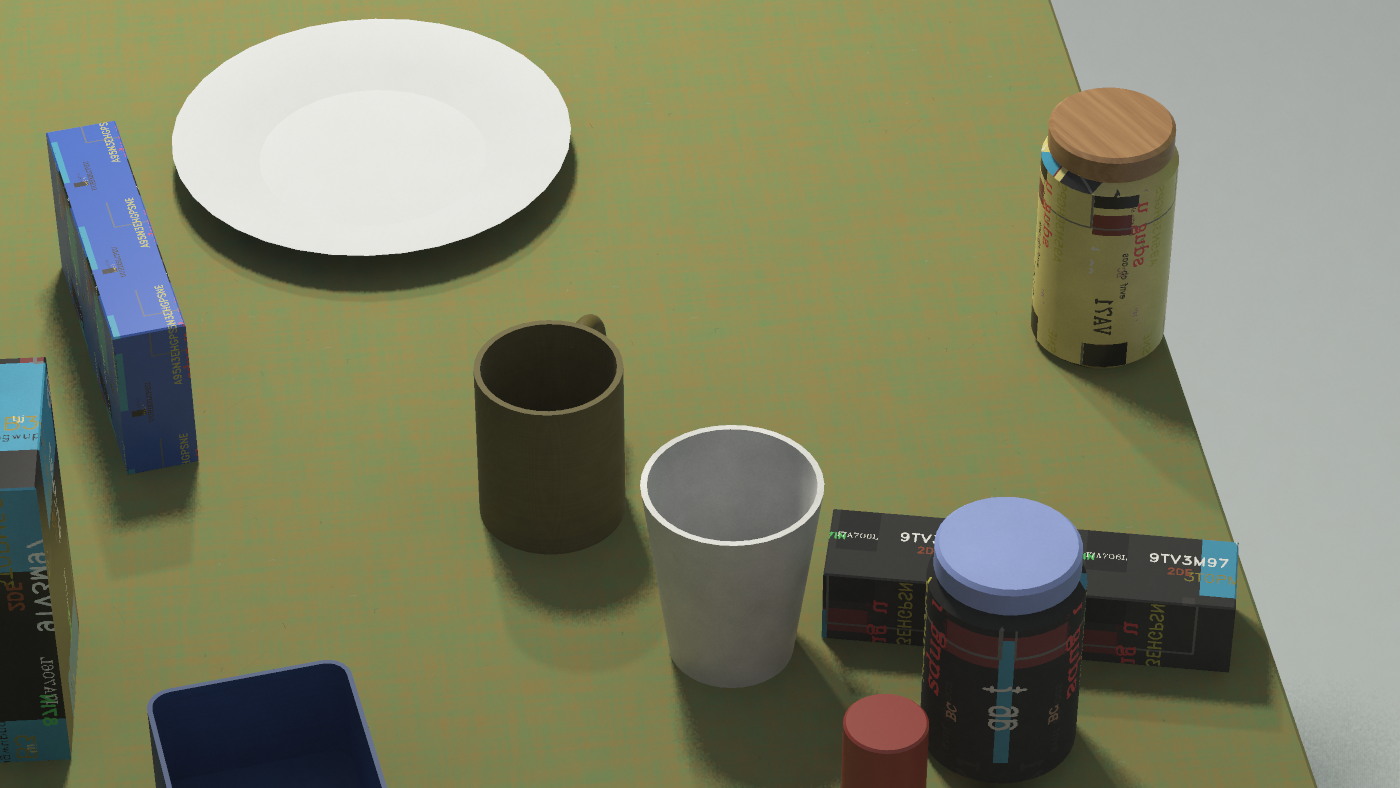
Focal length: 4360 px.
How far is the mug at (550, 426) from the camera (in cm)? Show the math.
Real size ~ 11.0 cm
Edge pixels: (546, 320), (556, 553)
Apparent size = sqrt((556 - 546)**2 + (553 - 320)**2) = 233 px
Depth = focal length * real size / apparent size = 4360 * 11.0 / 233 = 205.8 cm
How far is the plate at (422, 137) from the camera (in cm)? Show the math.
Real size ~ 20.8 cm
Edge pixels: (172, 137), (569, 137)
Apparent size = 569 - 172 = 397 px
Depth = focal length * real size / apparent size = 4360 * 20.8 / 397 = 228.4 cm
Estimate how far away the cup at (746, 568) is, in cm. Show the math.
Real size ~ 11.8 cm
Edge pixels: (721, 426), (767, 679)
Apparent size = sqrt((767 - 721)**2 + (679 - 426)**2) = 257 px
Depth = focal length * real size / apparent size = 4360 * 11.8 / 257 = 200.2 cm
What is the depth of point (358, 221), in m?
2.253
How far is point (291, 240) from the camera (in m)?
2.218
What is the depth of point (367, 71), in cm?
234.7
